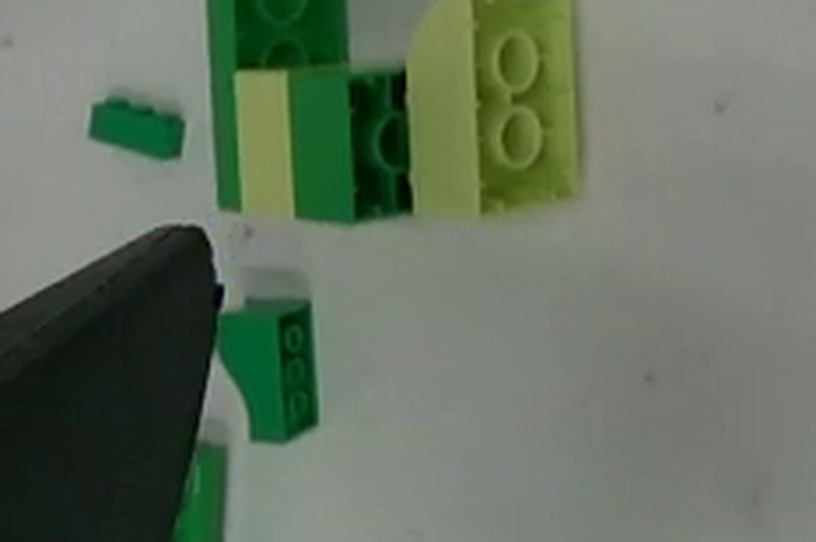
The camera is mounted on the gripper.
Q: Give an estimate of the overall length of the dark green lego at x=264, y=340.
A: Lengthwise, the dark green lego at x=264, y=340 comes in at around 34 mm.
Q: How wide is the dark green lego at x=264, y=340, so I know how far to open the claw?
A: In reality, the dark green lego at x=264, y=340 is 19 mm wide.
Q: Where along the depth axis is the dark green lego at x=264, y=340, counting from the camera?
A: The estimated depth of the dark green lego at x=264, y=340 from the camera is 324 mm.
